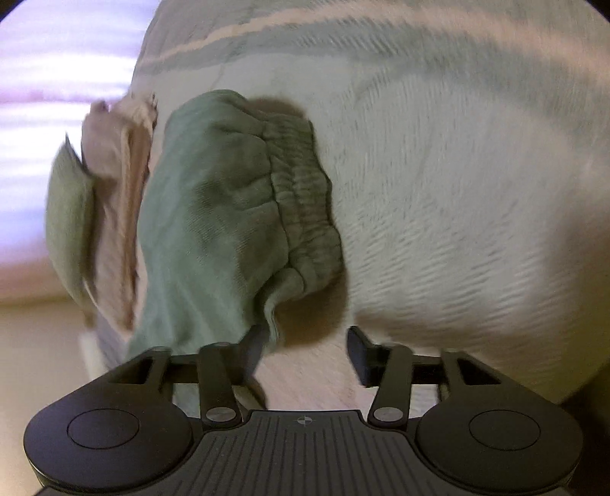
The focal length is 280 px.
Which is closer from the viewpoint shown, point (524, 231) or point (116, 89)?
point (524, 231)

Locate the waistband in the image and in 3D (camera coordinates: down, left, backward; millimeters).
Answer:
(301,206), at (-45, 1, -215)

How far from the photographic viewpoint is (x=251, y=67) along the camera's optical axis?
1.008 feet

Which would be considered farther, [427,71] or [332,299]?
[332,299]

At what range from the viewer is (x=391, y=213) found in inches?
7.60

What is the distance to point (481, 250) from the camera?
0.149 meters

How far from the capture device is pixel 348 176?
0.709 feet

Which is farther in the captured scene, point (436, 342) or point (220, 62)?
point (220, 62)

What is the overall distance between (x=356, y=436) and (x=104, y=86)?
6.663ft

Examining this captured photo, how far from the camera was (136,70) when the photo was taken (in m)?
0.823

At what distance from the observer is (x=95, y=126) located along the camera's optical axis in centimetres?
56.4

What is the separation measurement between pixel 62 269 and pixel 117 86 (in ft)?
4.389

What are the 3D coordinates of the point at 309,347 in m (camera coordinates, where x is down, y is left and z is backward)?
(0.079, -0.006, -0.261)

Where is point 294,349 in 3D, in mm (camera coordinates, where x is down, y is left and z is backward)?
(86, 8, -275)

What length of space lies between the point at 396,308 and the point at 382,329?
2.2cm

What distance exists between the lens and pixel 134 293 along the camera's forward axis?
82.0cm

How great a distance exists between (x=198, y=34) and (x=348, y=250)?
580mm

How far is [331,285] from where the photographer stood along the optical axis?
23.5 cm
